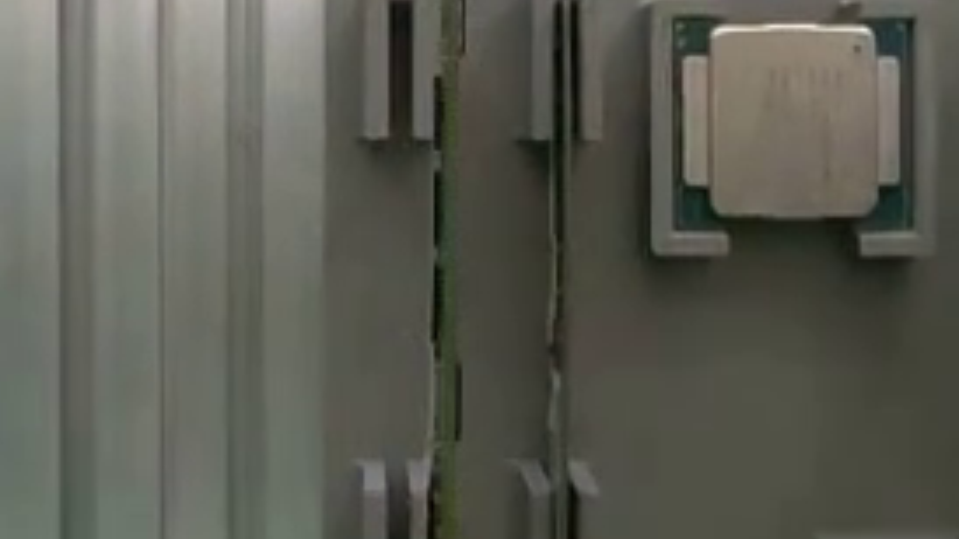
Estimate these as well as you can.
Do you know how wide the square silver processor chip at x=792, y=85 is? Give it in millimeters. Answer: 38
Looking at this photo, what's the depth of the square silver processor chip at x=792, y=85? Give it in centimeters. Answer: 30.8
